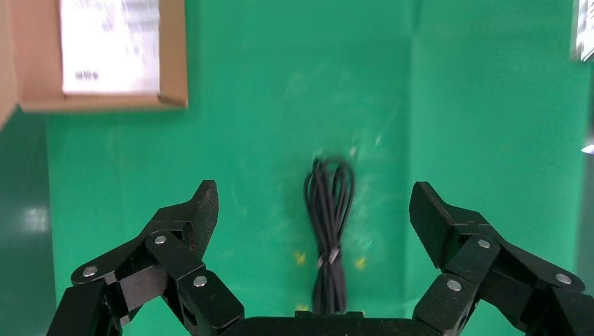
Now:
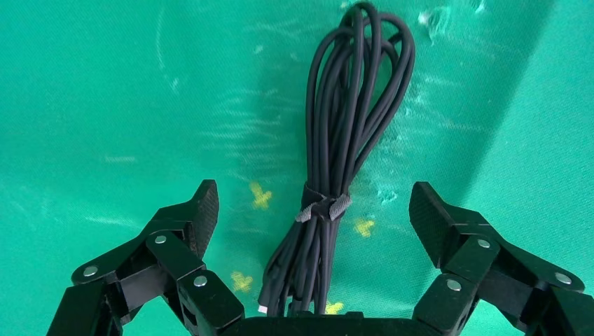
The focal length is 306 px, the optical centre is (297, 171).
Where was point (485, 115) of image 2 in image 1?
[398, 191]
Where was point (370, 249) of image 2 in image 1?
[363, 281]
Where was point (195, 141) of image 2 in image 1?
[252, 241]
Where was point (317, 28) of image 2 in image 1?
[298, 172]
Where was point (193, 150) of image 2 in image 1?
[252, 246]
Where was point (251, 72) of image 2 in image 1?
[272, 200]
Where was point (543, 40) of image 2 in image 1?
[412, 148]
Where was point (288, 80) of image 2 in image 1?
[291, 199]
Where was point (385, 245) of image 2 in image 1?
[371, 277]
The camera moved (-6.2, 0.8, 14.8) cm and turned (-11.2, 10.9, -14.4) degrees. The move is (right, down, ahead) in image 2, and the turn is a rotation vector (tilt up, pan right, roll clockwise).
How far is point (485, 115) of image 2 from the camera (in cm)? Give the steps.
Match in image 1: (398, 191)
Lens distortion: small
Without the rotation = (398, 191) rotated by (11.2, -10.9, 14.4) degrees = (337, 148)
Shift in x = 337 - 485 = -148 px
Pixels from centre = 337 - 297 = 40 px
Depth = (focal length × move right - pixels from centre × move ahead) / shift = (306 × (-6.2) - 40 × 14.8) / (-148) = (-1897.2 - 592) / (-148) = -2489.2 / (-148) = 16.8 cm
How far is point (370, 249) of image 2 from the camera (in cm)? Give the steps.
Match in image 1: (363, 281)
Lens distortion: small
Without the rotation = (363, 281) rotated by (11.2, -10.9, 14.4) degrees = (282, 221)
Shift in x = 282 - 370 = -88 px
Pixels from centre = 282 - 297 = -15 px
Depth = (focal length × move right - pixels from centre × move ahead) / shift = (306 × (-6.2) - (-15) × 14.8) / (-88) = (-1897.2 - (-222)) / (-88) = -1675.2 / (-88) = 19.0 cm
